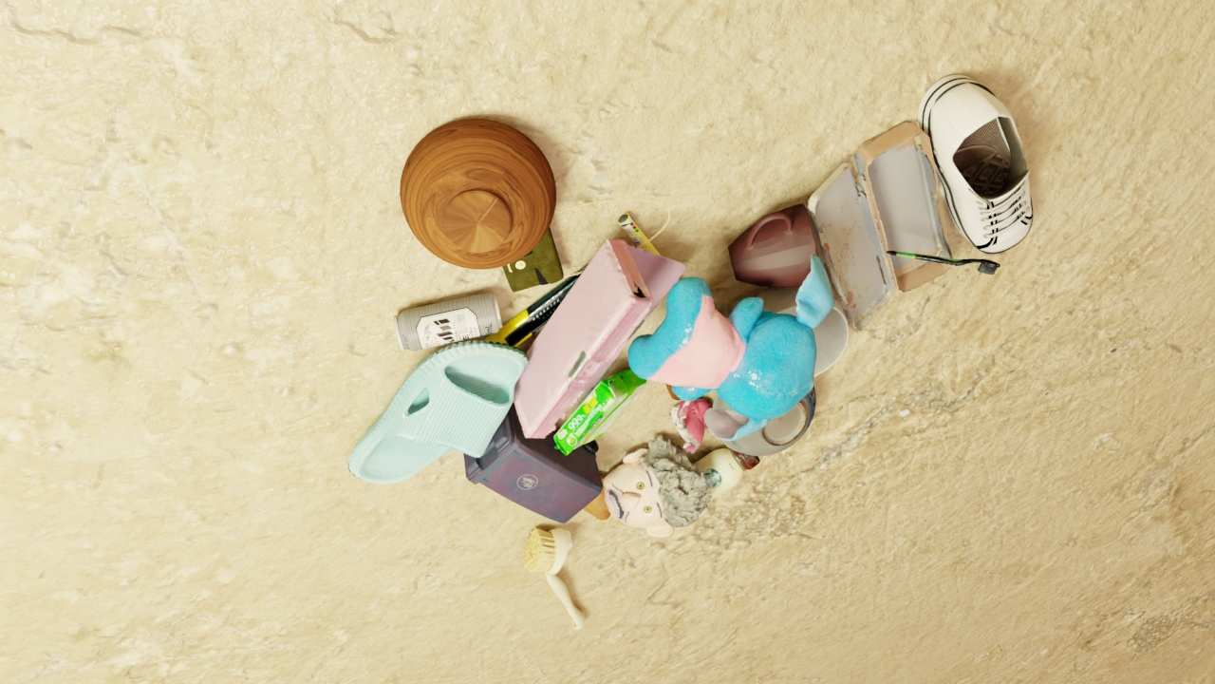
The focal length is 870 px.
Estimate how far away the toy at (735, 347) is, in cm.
90.2
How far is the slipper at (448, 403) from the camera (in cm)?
96.9
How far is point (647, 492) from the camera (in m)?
1.10
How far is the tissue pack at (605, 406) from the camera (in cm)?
103.0
